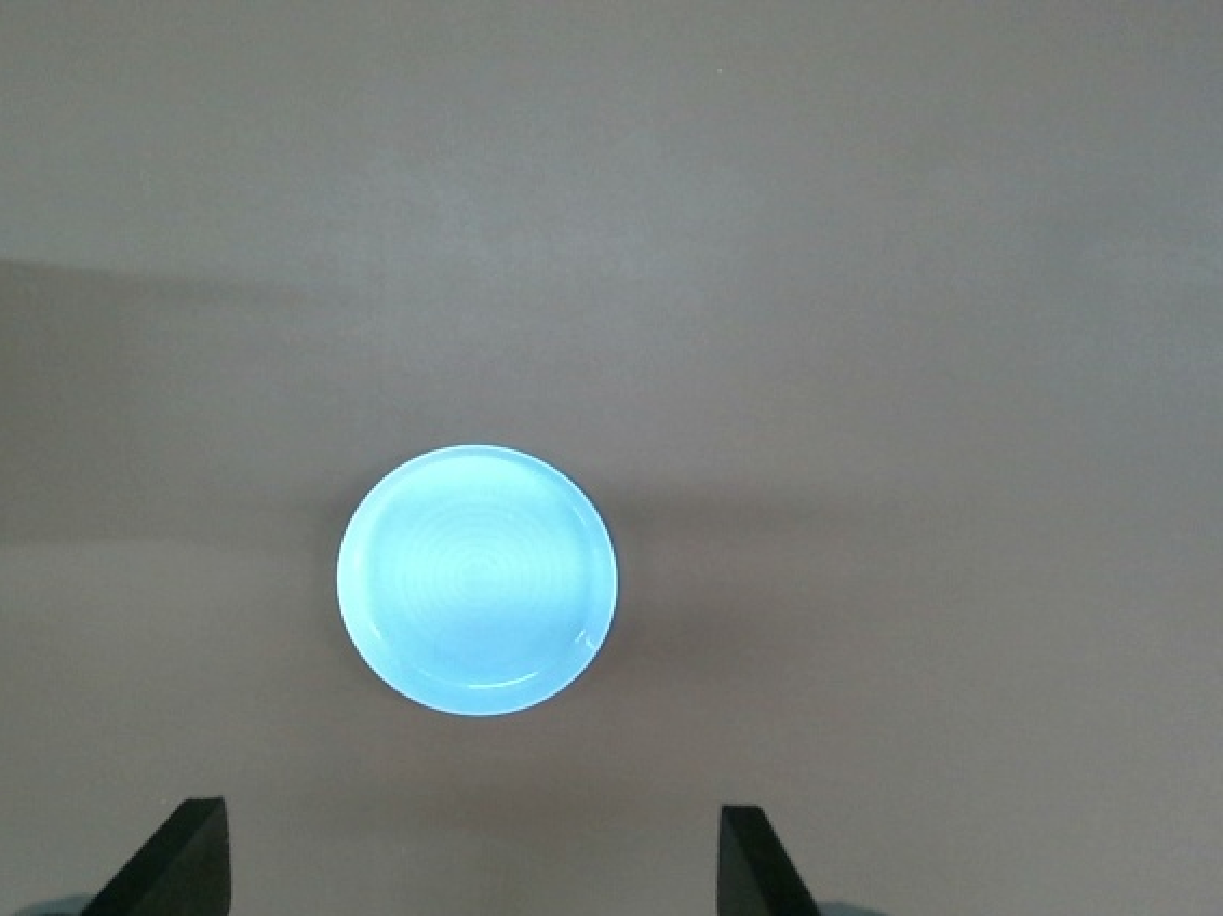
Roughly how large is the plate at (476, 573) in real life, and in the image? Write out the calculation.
Real size ≈ 18.7 cm
Edge pixels: (338, 580), (616, 580)
Size in the image = 616 − 338 = 278 px
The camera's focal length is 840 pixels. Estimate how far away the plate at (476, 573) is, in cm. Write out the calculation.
Distance = focal length × real size / size in the image = 840 × 18.7 / 278 = 56.5 cm
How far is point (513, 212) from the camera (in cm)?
52.6
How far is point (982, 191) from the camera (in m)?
0.522
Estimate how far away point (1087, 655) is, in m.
0.581
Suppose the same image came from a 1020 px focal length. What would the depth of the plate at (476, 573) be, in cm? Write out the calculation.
Distance = focal length × real size / size in the image = 1020 × 18.7 / 278 = 68.6 cm
